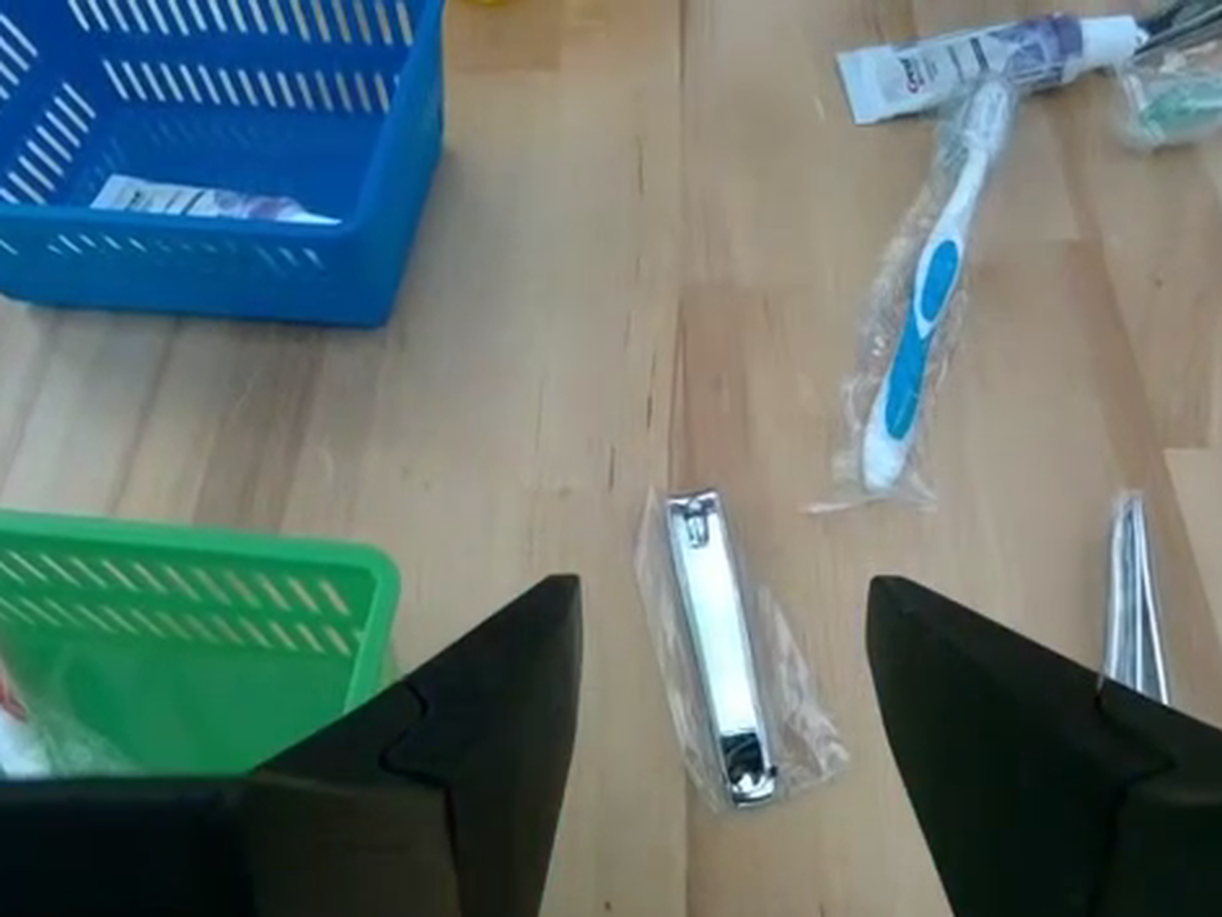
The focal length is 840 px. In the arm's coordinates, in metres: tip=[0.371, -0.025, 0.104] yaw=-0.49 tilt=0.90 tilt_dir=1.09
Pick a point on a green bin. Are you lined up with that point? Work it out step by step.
Green bin: pixel (156, 622)
Spot straight below the gripper: (706, 786)
Gap right in the picture: about -0.129 m
Gap up in the picture: about 0.032 m
Picture right, in the arm's axes = (cos(yaw), sin(yaw)) = (cos(-0.49), sin(-0.49)) = (0.882, -0.471)
Picture up, in the arm's axes = (-sin(yaw), cos(yaw)) = (0.471, 0.882)
Move = gap right * picture right + gap up * picture up = -0.129 * (0.882, -0.471) + 0.032 * (0.471, 0.882) = (-0.099, 0.089) m
New position = tip + move = (0.371, -0.025) + (-0.099, 0.089) = (0.272, 0.064) m
Length of the move = sqrt((-0.099)^2 + 0.089^2) = 0.133 m
Lined up (within 0.02 m)? 0.133 >= 0.02, so no
